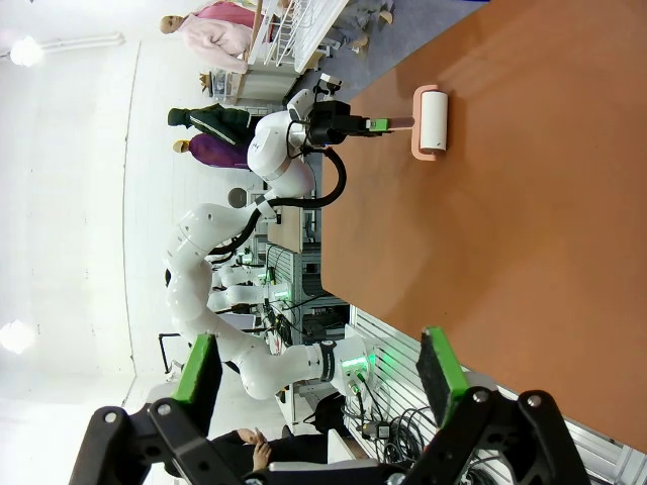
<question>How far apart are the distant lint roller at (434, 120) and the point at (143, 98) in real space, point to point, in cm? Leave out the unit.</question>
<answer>388.2</answer>
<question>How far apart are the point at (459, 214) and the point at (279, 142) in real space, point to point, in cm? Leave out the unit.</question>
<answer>40.5</answer>
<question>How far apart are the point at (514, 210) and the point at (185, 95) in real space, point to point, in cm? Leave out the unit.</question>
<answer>396.1</answer>
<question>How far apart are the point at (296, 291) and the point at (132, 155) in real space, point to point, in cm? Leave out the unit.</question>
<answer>255.2</answer>
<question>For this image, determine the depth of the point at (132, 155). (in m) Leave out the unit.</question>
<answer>3.465</answer>
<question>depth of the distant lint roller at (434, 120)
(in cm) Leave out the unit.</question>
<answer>59.6</answer>
